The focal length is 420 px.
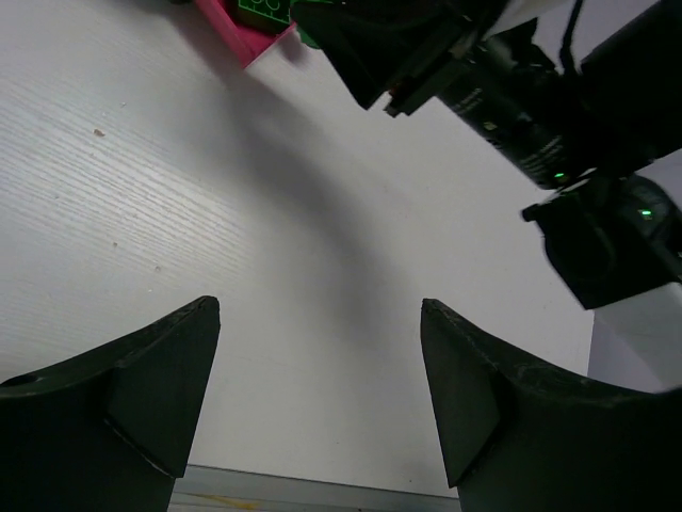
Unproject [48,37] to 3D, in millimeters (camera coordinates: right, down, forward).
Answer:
(-193, -150, 280)

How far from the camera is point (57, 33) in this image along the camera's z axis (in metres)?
0.283

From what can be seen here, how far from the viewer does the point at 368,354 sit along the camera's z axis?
44.1 centimetres

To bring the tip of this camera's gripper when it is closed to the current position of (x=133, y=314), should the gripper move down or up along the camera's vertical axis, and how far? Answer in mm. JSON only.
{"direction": "down", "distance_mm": 23}

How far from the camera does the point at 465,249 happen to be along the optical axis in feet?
1.806

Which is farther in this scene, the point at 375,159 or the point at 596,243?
the point at 375,159

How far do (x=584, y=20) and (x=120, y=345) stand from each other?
0.795 m

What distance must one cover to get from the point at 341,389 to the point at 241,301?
0.142 metres

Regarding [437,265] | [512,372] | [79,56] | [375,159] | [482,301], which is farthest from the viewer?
[482,301]

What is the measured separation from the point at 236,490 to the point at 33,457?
335 millimetres

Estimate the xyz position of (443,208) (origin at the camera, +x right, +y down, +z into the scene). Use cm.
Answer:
(14.0, -6.5, 52.7)

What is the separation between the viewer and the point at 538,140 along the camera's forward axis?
25.4 centimetres

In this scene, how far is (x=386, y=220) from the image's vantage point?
1.526ft

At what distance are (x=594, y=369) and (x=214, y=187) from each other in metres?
0.800

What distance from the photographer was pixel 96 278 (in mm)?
293

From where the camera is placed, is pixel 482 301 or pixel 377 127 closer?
pixel 377 127

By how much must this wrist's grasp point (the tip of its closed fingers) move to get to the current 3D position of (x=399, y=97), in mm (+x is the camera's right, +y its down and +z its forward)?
(48, -122, 122)

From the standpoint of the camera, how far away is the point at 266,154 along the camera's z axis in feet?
1.239

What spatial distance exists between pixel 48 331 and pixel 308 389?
0.716ft

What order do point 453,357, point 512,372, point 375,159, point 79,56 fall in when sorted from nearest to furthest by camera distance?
point 512,372, point 453,357, point 79,56, point 375,159

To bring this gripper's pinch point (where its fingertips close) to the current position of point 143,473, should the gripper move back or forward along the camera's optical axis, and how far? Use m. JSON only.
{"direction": "back", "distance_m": 0.057}

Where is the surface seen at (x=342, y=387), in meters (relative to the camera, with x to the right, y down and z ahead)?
(0.010, 0.128, 0.419)

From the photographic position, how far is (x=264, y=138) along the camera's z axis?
377 millimetres

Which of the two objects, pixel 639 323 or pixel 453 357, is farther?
pixel 639 323

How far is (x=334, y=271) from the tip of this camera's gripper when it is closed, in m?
0.269

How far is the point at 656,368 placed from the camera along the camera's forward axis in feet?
0.859

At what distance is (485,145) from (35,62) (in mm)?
518
